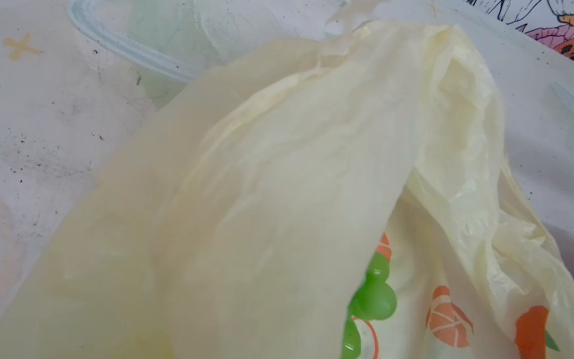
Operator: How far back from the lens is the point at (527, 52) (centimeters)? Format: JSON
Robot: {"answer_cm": 53.9}
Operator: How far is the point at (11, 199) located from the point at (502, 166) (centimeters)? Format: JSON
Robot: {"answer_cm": 27.7}
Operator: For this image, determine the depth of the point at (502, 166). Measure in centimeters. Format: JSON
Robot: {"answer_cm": 22.4}
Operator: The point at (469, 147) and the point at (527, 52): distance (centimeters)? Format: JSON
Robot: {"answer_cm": 42.4}
